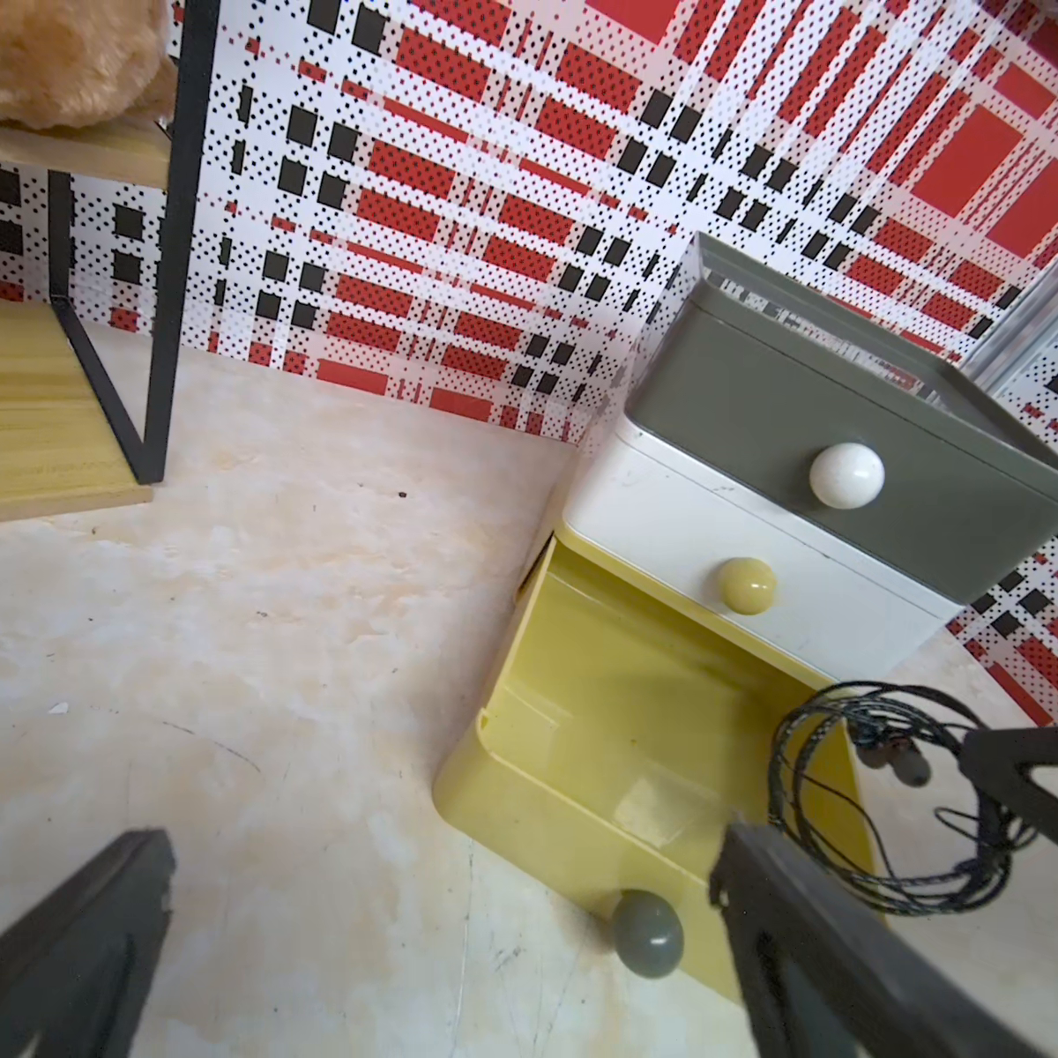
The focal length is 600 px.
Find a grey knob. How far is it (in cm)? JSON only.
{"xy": [648, 938], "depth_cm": 23.5}
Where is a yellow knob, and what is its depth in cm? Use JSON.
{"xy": [742, 578], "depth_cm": 31.0}
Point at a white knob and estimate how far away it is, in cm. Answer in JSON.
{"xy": [848, 475], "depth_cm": 26.7}
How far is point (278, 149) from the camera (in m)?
0.440
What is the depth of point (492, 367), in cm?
59.9
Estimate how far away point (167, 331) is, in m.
0.290
